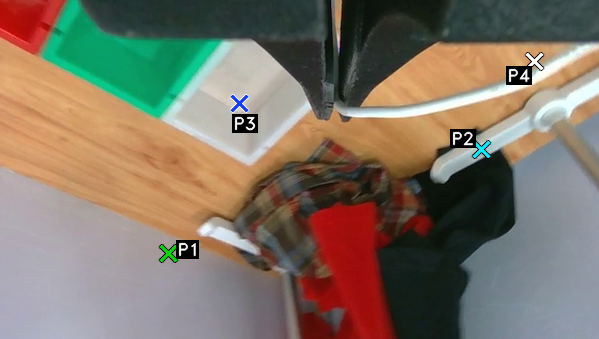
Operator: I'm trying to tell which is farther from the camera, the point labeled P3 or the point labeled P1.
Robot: Of the pair the point labeled P3 and the point labeled P1, the one farther out is the point labeled P1.
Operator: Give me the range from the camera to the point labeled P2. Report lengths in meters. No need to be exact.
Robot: The camera sees the point labeled P2 at a depth of 0.60 metres.
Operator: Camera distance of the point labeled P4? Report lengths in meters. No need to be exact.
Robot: In this image, the depth of the point labeled P4 is roughly 0.52 metres.
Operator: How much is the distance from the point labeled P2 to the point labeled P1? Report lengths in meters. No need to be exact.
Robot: The 3D distance between the point labeled P2 and the point labeled P1 comes to 0.53 metres.
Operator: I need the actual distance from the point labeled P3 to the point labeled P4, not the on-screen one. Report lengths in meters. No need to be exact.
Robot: A string stretched from the point labeled P3 to the point labeled P4 would measure 0.39 metres.
